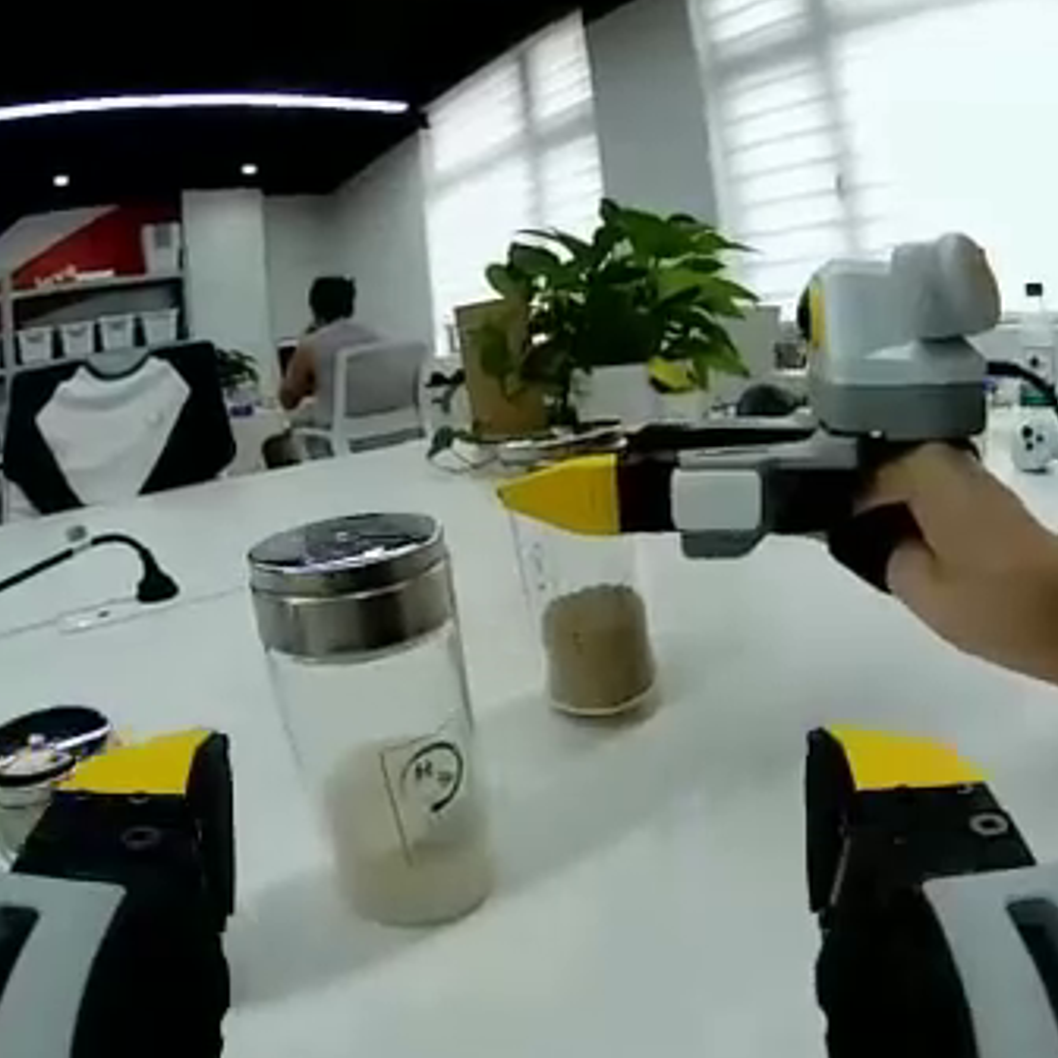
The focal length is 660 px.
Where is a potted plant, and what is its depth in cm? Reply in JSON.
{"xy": [625, 310], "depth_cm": 84.8}
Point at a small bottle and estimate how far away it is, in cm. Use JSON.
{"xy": [1040, 335], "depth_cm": 74.7}
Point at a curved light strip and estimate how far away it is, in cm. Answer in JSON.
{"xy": [159, 99], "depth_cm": 282.0}
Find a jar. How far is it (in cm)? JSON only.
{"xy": [354, 593], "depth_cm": 14.9}
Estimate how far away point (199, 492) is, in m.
0.965
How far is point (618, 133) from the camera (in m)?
2.759
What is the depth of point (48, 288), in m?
3.755
